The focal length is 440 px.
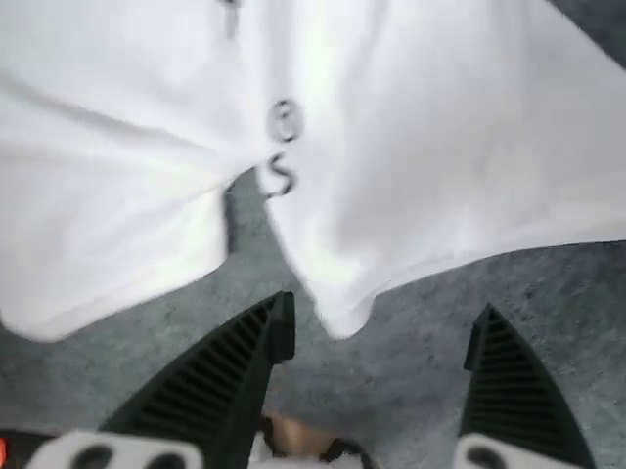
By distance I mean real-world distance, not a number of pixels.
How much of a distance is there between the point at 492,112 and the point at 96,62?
144mm

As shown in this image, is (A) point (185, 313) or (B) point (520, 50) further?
(A) point (185, 313)

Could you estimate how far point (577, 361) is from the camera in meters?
0.21

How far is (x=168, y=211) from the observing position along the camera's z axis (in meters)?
0.18

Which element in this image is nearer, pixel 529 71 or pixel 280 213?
pixel 529 71

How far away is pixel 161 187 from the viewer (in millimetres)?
179

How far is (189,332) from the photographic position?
213 mm

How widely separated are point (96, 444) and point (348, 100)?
5.14 inches

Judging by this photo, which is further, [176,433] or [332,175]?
[332,175]

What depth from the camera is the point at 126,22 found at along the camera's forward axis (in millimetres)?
152

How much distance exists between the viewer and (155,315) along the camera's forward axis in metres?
0.21

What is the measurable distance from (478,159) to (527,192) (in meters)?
0.03

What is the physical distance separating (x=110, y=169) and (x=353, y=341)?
5.10 inches

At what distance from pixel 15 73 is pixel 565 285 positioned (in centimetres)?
23.7

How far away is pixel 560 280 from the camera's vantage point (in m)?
0.20

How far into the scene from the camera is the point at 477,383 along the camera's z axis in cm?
9.3

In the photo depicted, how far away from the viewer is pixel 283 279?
19.8 cm

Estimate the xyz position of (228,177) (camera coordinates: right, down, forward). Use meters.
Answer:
(-0.038, -0.023, 0.176)

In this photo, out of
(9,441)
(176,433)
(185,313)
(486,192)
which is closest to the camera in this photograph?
(176,433)

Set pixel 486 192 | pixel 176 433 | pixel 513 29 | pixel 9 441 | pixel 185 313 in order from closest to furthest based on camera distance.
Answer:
1. pixel 176 433
2. pixel 513 29
3. pixel 486 192
4. pixel 185 313
5. pixel 9 441

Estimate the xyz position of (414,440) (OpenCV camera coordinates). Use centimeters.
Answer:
(4.9, 11.1, 24.0)

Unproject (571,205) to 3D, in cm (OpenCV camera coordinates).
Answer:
(10.0, -1.2, 17.9)

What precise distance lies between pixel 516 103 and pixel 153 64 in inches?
5.17
